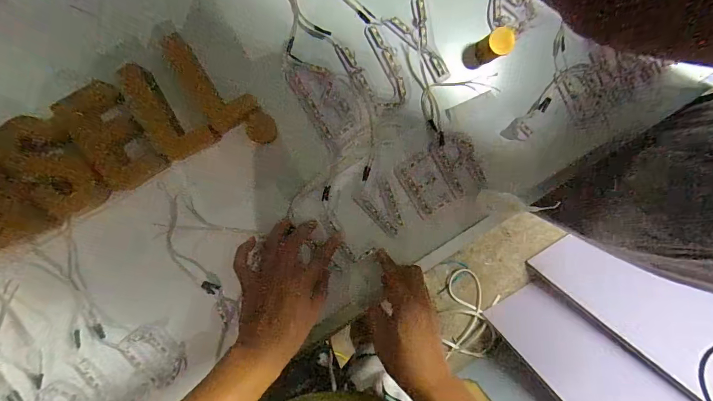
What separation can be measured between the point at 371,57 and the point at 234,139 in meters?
0.20

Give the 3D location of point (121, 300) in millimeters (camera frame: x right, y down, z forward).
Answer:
(-290, 123, 457)

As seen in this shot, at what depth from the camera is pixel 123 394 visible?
0.46 meters

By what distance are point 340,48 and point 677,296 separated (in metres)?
1.07

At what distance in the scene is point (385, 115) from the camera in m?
0.48

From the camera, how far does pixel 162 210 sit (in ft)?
1.50

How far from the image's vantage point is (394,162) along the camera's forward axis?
48.5 cm

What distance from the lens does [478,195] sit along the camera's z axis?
506 mm

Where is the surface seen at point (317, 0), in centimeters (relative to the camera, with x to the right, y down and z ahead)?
(-4.7, -24.1, 44.8)

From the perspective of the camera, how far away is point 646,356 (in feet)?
3.44

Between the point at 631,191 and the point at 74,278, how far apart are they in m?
0.76

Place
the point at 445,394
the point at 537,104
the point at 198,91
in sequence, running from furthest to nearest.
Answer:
the point at 537,104, the point at 198,91, the point at 445,394

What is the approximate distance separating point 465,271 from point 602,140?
2.790ft

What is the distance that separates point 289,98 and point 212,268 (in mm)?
236

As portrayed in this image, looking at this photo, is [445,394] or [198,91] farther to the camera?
[198,91]

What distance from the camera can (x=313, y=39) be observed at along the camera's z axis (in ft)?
1.48

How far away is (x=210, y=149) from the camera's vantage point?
45.7 centimetres

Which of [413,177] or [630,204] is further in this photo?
[630,204]

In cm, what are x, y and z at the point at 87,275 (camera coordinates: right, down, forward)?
(-32.8, 9.2, 45.2)

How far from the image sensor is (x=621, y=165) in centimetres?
55.1

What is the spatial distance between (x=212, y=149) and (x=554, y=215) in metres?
0.57

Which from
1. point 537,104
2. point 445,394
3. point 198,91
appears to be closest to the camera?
point 445,394
